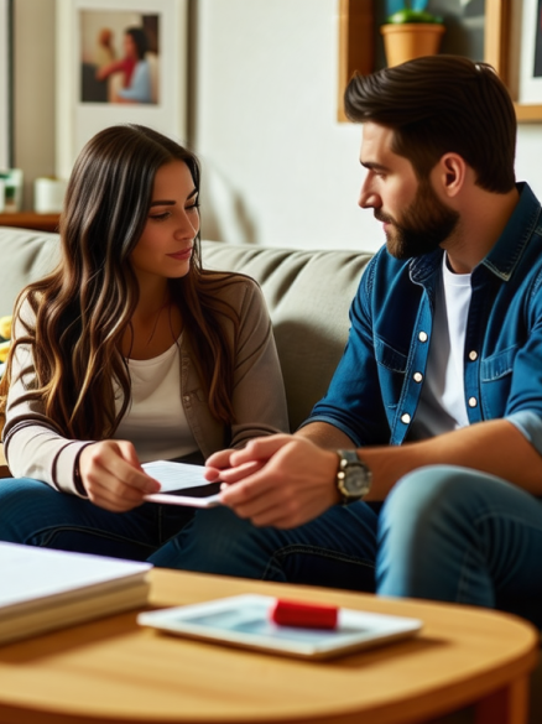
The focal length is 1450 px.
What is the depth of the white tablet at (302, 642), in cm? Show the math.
Opposite edges: (137, 618), (421, 626)
Actual span across the line of sight ≈ 24.2 cm
Span in the image = √((421 - 137)² + (626 - 618)²) = 284 px
Distance = focal length · actual span / span in the image = 1450 · 24.2 / 284 = 123.6 cm
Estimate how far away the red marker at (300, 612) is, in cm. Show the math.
Opposite edges: (270, 611), (338, 620)
Actual span across the line of sight ≈ 5.9 cm
Span in the image = √((338 - 270)² + (620 - 611)²) = 69 px
Distance = focal length · actual span / span in the image = 1450 · 5.9 / 69 = 124.0 cm
